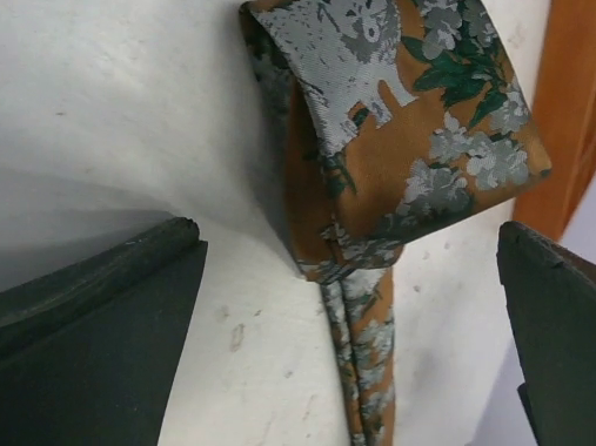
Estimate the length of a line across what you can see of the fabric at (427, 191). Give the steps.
Real span ≈ 8.8 cm
Edge pixels: (291, 231), (546, 158)
Apparent span = √((546 - 291)² + (231 - 158)²) = 265 px
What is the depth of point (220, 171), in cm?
15.7
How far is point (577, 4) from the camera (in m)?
0.405
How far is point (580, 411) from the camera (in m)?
0.090
